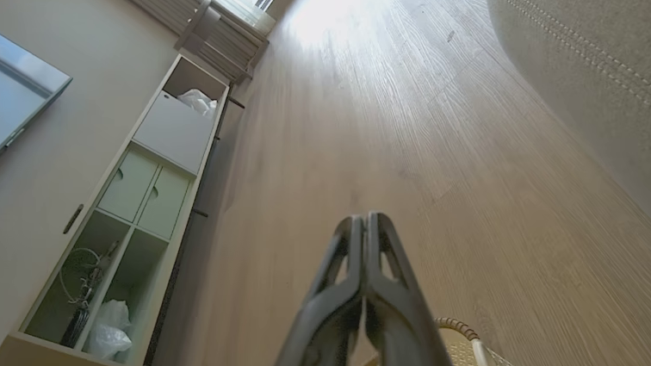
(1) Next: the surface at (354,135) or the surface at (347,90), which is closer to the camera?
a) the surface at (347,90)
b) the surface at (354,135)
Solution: b
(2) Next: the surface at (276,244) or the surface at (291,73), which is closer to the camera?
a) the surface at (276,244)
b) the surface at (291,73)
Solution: a
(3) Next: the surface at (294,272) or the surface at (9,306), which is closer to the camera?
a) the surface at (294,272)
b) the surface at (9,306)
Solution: a
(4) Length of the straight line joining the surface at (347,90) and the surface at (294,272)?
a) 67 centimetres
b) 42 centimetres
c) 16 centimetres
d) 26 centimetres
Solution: a
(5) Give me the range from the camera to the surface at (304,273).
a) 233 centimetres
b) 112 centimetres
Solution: b
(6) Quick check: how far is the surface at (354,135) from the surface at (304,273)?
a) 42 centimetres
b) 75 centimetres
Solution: a
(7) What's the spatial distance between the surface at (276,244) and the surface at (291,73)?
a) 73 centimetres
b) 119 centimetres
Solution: b
